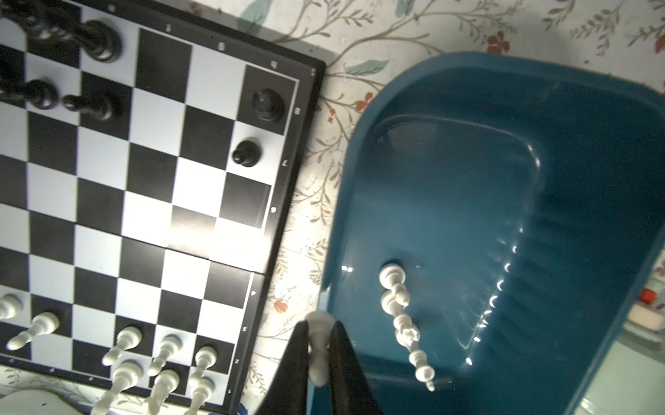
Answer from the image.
(1) How far must the end effector move forward until its tips are level with the black-and-silver checked chessboard at pixel column 142, row 227? In cm, please. Return JSON.
Solution: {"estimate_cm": 7.9}
(2) Robot: what's my move to the white pawn at pixel column 128, row 339 in my own frame, on all axes? In cm, please. Return JSON. Count right and up and forward as positive.
Solution: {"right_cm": -14.5, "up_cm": -8.0, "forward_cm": 5.4}
(3) Say whether the deep teal plastic tray at pixel column 504, row 179 is left of the gripper. Return JSON.
Solution: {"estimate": false}
(4) Should the TCP slide left or right to align with the black-and-silver checked chessboard at pixel column 142, row 227? Return JSON.
Solution: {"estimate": "left"}
(5) Per the end effector's camera, does it need to go up or down to point at the deep teal plastic tray at pixel column 504, row 179? Return JSON.
Solution: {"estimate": "up"}
